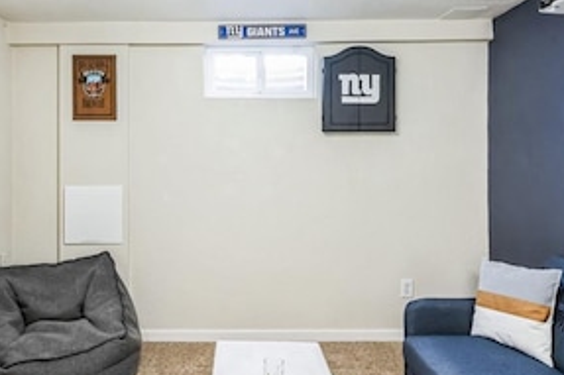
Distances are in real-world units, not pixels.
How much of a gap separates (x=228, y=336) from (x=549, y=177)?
245 cm

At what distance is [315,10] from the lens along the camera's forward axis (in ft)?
11.2

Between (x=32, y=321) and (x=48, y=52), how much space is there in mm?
1993

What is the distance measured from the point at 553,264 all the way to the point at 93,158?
313cm

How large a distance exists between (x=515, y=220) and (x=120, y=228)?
2844 mm

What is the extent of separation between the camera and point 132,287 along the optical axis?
3.72 meters

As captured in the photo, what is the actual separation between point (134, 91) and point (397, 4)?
6.64ft

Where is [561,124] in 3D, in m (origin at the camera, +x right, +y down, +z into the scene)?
(1.61, -0.38, 2.97)

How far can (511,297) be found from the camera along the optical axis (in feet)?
8.86

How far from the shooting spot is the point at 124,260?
3.68m

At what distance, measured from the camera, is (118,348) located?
2.99 m

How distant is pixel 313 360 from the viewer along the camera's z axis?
8.14 ft

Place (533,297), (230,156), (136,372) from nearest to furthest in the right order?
(533,297) < (136,372) < (230,156)

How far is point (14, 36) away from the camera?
3486mm

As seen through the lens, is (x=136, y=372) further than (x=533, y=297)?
Yes

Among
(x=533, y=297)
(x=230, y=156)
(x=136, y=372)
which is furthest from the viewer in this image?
(x=230, y=156)

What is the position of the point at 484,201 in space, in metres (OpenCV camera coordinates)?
(1.53, 0.09, 3.90)

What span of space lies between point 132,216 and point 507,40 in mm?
3046

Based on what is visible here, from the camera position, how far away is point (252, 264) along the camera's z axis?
12.4 ft

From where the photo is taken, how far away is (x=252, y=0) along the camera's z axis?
3126 millimetres

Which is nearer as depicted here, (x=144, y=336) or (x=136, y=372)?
(x=136, y=372)

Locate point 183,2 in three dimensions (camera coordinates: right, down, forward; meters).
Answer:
(-0.67, -1.23, 3.12)

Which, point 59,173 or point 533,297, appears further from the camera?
point 59,173
